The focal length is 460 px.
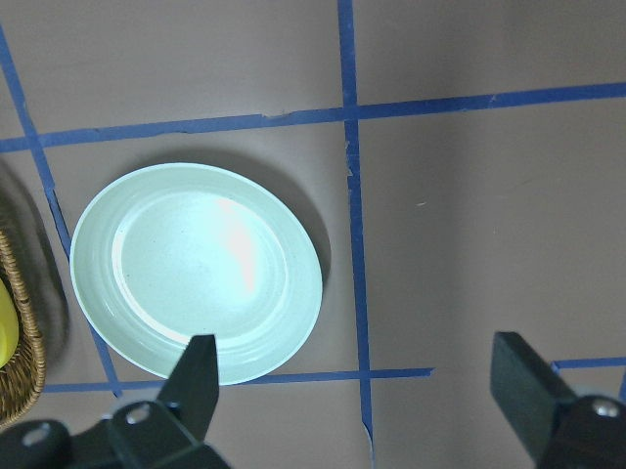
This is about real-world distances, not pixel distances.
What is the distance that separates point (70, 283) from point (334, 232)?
23.0cm

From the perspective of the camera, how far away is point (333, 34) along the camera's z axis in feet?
0.998

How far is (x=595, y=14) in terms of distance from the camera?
294mm

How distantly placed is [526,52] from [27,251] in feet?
1.349

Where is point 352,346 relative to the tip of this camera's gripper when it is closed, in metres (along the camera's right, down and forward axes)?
(0.017, 0.061, 0.246)

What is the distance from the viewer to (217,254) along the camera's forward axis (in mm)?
367

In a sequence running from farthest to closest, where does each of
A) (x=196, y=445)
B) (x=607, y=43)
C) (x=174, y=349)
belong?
(x=174, y=349), (x=607, y=43), (x=196, y=445)

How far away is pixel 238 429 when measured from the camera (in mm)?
452

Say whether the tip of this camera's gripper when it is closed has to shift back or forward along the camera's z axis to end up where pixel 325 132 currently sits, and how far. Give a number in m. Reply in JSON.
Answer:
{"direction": "forward", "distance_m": 0.171}

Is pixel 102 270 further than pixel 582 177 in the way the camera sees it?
Yes

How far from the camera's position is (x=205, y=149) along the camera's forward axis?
13.31 inches

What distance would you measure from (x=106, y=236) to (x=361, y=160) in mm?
207

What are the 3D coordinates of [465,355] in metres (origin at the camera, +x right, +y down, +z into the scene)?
(0.128, 0.108, 0.405)

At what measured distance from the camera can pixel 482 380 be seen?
0.416 metres

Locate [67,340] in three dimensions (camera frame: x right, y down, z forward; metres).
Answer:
(-0.230, 0.097, 0.414)

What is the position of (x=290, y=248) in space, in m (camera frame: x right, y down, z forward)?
(-0.024, 0.012, 0.356)

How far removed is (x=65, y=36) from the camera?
0.310m

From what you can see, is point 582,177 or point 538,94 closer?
point 538,94

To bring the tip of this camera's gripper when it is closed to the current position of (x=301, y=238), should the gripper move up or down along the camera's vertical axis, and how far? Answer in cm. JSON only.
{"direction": "up", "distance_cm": 3.5}

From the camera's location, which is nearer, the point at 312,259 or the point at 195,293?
the point at 312,259

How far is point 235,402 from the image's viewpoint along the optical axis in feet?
1.433

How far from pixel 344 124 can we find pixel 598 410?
0.261 metres

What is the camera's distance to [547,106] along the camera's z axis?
318mm

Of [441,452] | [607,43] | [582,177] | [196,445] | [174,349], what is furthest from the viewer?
[441,452]

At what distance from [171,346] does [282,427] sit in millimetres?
139

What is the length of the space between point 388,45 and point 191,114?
146 mm

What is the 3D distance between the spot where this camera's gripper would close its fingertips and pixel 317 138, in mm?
204
